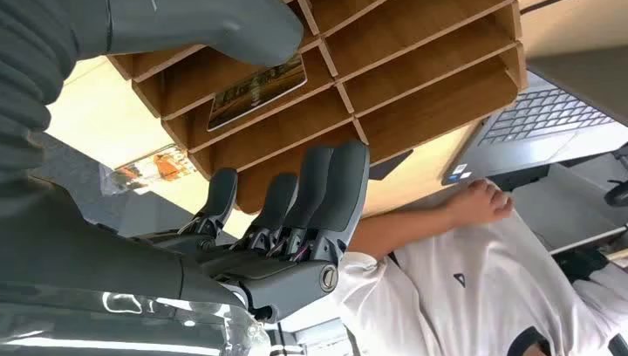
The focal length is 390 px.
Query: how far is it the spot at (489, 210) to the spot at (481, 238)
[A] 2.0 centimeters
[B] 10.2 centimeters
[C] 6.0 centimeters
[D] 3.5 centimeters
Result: C
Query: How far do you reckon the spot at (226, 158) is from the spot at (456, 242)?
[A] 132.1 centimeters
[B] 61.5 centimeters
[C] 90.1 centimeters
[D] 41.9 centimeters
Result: B
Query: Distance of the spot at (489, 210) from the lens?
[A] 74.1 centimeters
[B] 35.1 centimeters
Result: A
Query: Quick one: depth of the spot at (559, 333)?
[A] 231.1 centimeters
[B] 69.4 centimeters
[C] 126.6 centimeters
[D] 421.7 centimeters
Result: B
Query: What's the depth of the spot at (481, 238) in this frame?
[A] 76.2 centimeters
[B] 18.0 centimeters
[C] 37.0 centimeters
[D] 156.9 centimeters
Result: A
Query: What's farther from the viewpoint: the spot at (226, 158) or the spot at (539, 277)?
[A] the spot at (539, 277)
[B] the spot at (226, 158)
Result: A
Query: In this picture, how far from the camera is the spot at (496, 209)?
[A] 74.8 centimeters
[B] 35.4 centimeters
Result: A
